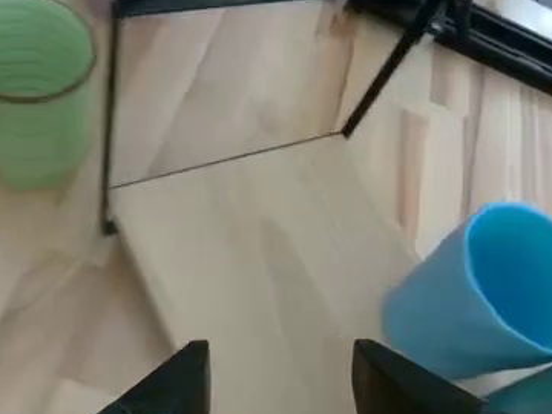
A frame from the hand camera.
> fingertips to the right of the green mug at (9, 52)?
yes
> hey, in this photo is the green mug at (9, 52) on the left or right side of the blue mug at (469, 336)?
left
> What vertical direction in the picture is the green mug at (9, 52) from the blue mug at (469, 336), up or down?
up
